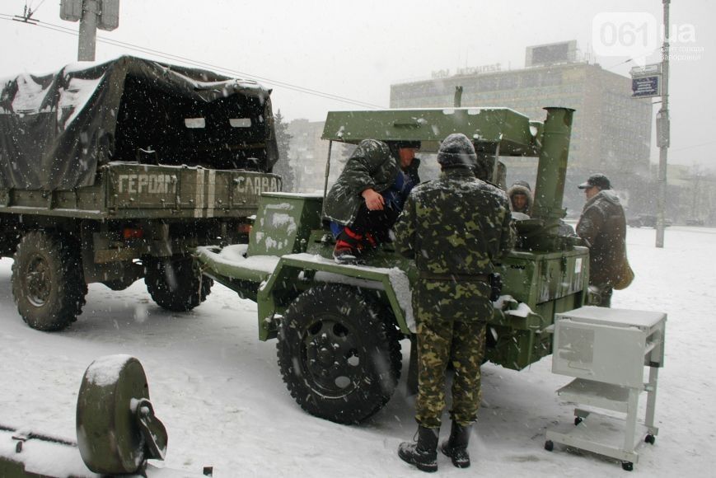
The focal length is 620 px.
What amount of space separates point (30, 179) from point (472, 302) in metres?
5.26

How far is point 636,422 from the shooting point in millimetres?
4297

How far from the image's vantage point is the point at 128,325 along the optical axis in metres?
7.26

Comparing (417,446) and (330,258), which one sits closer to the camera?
(417,446)

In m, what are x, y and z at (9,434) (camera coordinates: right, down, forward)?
(-1.25, 0.70, 2.23)

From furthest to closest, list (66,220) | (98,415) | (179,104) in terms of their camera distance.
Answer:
1. (179,104)
2. (66,220)
3. (98,415)

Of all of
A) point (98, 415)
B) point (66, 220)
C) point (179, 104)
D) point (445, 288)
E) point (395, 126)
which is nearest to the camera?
point (98, 415)

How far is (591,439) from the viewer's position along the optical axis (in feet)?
13.4

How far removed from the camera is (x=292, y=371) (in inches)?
177

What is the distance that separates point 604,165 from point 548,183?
66.7 metres

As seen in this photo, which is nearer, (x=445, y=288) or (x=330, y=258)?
(x=445, y=288)

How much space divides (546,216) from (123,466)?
3.18 m

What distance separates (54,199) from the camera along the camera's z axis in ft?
21.3

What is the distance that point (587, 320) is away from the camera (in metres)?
4.00

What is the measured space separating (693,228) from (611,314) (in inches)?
1863

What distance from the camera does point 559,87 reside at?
59156mm

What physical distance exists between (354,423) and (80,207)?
3.68 m

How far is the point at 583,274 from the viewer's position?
504cm

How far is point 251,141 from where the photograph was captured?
8023 millimetres

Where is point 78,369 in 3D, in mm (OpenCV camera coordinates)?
(-2374, 1110, 5297)

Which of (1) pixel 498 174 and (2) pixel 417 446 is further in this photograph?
(1) pixel 498 174

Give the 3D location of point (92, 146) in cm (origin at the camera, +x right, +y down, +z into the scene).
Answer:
(-257, -90, 604)

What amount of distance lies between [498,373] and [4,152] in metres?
5.88
